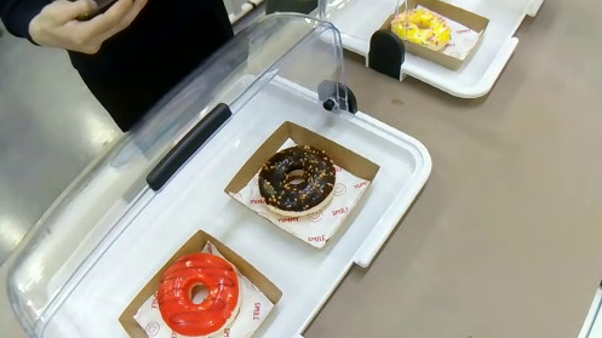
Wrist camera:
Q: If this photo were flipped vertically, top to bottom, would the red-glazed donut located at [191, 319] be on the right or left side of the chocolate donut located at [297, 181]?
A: left
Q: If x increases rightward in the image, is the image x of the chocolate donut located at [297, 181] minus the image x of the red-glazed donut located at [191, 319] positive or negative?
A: positive
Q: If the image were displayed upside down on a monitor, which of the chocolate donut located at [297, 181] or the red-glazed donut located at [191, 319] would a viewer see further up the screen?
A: the red-glazed donut
